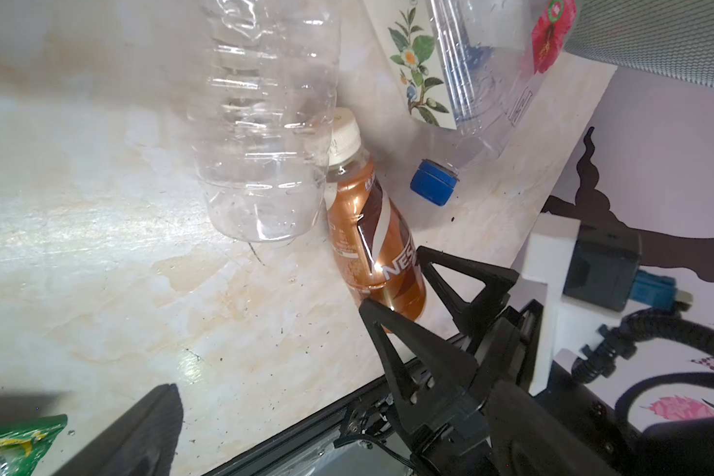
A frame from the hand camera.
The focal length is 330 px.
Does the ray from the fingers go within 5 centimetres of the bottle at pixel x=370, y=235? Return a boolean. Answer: true
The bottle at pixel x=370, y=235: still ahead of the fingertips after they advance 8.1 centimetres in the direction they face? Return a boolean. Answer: true
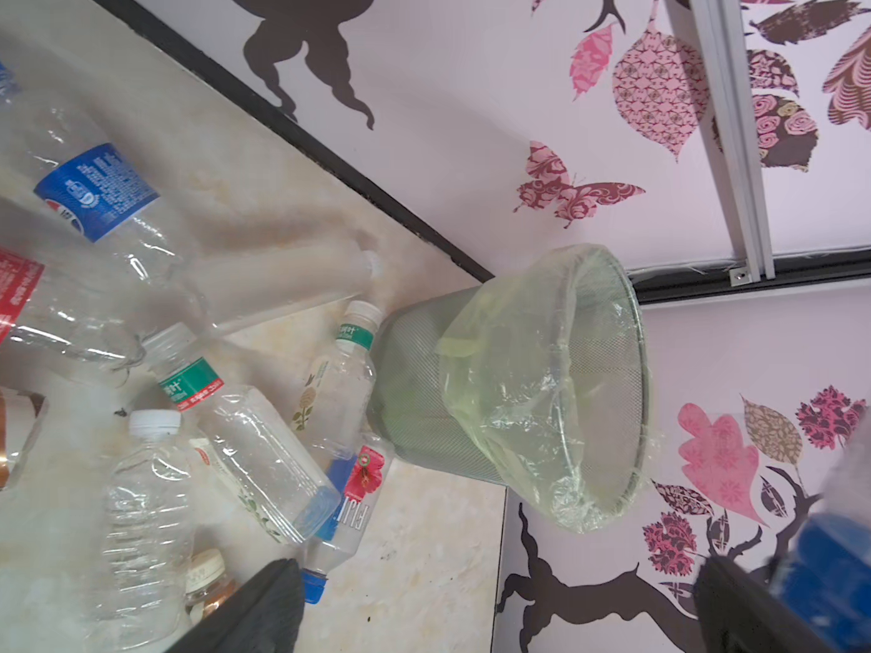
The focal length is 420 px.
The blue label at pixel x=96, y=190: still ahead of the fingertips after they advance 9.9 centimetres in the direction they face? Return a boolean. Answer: true
